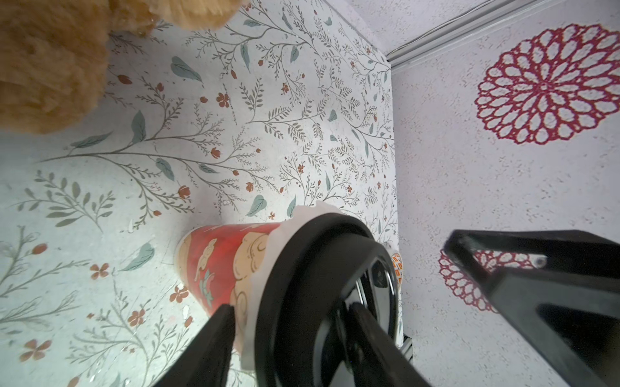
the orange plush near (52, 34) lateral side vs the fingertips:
Left.
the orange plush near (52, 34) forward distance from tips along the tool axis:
3.0 inches.
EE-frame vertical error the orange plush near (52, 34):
4.2 inches up.
